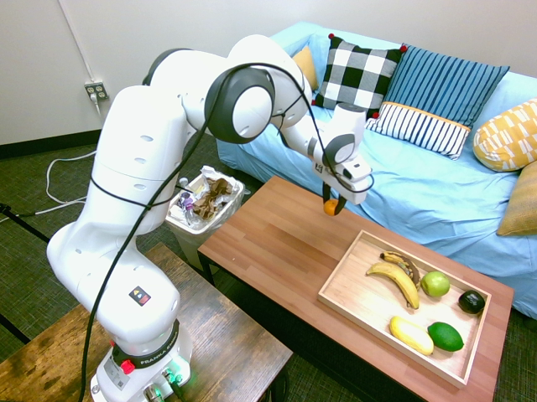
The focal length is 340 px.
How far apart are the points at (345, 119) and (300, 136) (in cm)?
11.3
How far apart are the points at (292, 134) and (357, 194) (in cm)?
24.4
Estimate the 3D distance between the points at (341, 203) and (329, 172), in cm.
10.3
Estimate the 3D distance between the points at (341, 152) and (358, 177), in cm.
11.9
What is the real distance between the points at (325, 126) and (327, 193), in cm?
27.7
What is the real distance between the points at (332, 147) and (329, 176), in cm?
21.4
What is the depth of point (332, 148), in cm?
78.6
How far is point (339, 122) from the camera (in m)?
0.809
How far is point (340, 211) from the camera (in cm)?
104.6
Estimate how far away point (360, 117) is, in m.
0.819
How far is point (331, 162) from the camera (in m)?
0.808
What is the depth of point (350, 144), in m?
0.801
